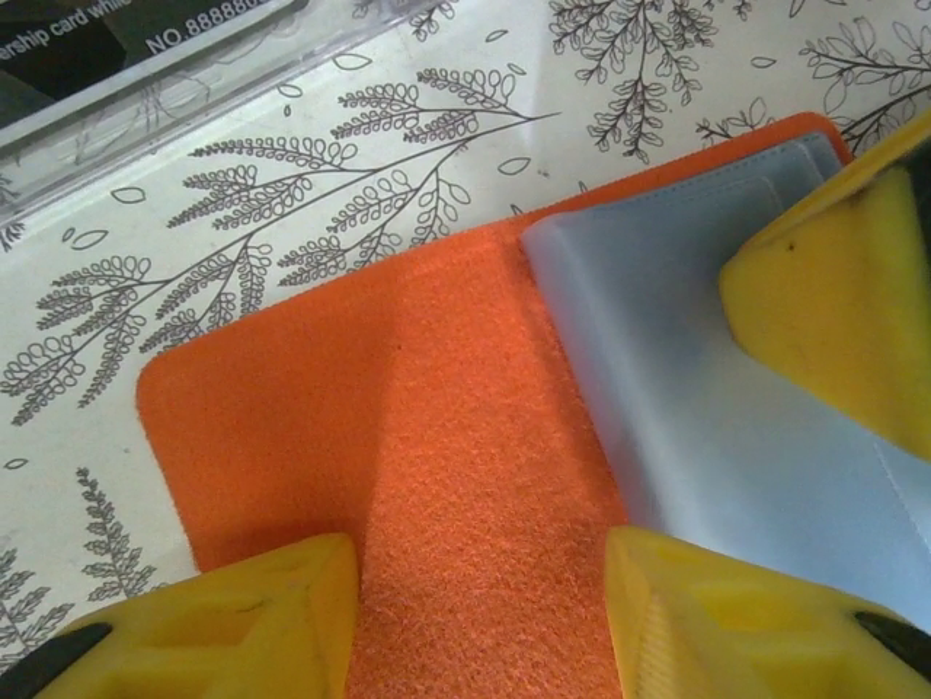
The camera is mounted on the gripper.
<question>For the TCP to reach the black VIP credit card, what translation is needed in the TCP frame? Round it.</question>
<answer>left: 7 centimeters; up: 8 centimeters; forward: 3 centimeters</answer>
